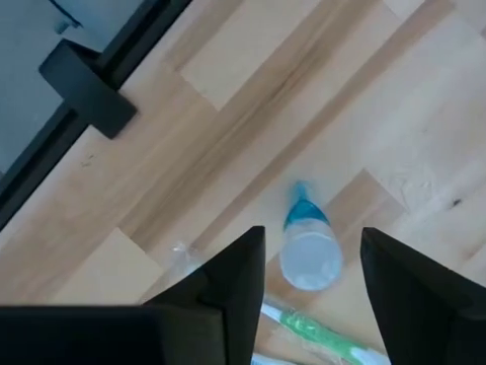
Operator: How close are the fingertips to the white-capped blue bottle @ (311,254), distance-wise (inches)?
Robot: 0.4 inches.
